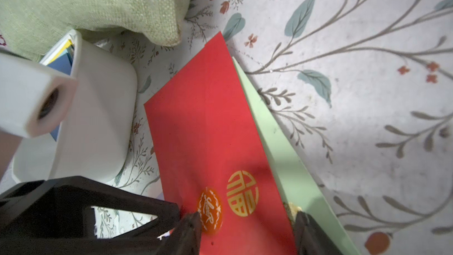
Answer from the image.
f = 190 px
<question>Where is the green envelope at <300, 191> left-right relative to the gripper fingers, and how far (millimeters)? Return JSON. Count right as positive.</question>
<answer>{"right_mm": 29}</answer>
